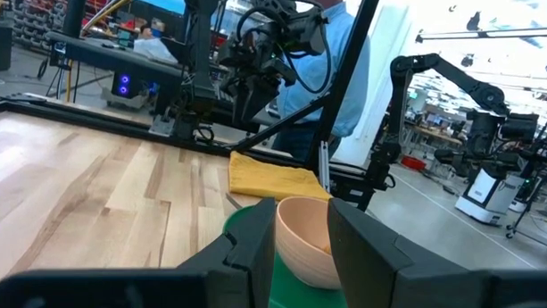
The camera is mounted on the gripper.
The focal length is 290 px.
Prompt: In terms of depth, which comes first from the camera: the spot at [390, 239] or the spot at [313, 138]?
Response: spot at [390, 239]

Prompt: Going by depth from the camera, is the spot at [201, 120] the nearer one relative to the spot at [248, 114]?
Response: No

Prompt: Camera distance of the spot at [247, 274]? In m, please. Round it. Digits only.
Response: 0.06

